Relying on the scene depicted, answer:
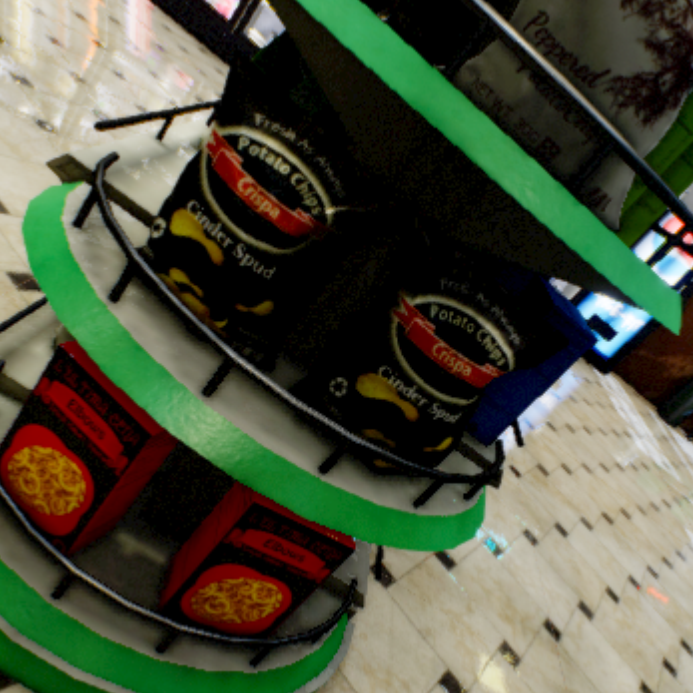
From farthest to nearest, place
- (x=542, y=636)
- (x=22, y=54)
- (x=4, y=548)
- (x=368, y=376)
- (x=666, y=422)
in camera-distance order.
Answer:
(x=666, y=422) → (x=22, y=54) → (x=542, y=636) → (x=4, y=548) → (x=368, y=376)

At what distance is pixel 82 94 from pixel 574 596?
3906 millimetres

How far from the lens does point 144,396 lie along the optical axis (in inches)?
40.9

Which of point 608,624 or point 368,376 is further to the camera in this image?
point 608,624

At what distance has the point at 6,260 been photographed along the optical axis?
2314 millimetres

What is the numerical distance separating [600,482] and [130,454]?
14.3ft

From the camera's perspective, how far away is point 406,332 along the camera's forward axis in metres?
1.08

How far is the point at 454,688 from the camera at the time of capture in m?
2.00

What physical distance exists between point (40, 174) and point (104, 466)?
6.86ft

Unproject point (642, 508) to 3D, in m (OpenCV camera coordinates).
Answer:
(2.43, 1.34, 4.97)

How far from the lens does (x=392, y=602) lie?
2149 millimetres

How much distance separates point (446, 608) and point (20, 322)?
67.7 inches

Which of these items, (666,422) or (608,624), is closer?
(608,624)

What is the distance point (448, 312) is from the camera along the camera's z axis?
42.8 inches

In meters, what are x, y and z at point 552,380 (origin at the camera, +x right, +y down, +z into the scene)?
(0.53, 0.09, 1.59)

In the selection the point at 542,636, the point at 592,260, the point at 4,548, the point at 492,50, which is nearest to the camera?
the point at 592,260

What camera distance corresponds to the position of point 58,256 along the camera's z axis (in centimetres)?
115

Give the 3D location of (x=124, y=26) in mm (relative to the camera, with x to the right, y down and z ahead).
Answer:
(-1845, -2662, 5847)

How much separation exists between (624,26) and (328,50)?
50cm

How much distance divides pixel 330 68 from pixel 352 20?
1.10 feet

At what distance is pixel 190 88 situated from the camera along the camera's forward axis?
18.8 feet

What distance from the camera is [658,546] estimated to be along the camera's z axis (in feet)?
14.8

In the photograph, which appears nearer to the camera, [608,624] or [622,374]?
[608,624]
